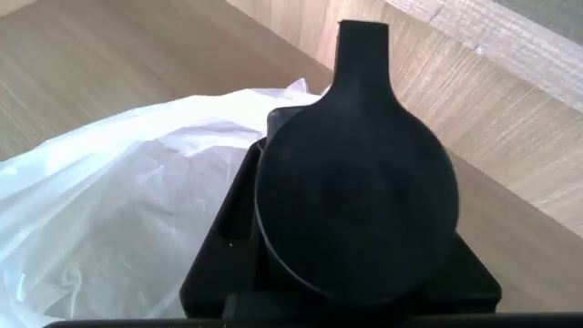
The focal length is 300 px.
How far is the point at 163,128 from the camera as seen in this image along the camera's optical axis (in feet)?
0.928

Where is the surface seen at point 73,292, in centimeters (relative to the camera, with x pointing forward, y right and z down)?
(27.0, -20.4, 12.3)

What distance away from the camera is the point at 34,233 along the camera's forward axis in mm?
272

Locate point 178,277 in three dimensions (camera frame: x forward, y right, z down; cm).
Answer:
(27.3, -10.6, 10.9)

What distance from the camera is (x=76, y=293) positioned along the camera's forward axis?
26.9cm

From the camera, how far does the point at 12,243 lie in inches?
10.39

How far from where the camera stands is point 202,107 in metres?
0.272

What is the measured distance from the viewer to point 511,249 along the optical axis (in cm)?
32.0

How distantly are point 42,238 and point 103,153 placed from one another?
0.098 m

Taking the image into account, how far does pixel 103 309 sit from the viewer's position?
0.264 m

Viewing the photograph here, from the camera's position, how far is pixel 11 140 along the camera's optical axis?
33.1 centimetres

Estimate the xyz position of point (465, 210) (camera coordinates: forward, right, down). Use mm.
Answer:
(334, 199, 57)

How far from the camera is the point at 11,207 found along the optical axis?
0.843 ft
